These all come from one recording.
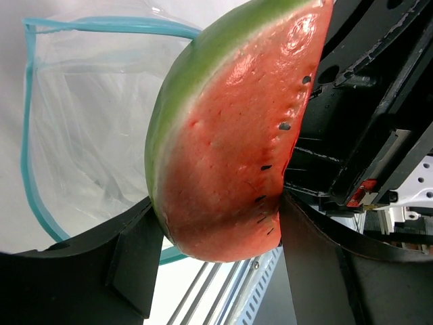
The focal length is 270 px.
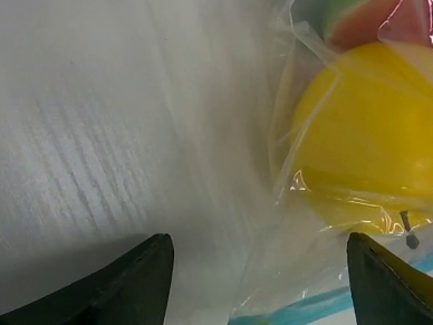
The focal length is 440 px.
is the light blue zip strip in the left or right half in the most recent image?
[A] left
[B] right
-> B
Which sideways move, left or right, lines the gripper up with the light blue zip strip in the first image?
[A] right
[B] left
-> B
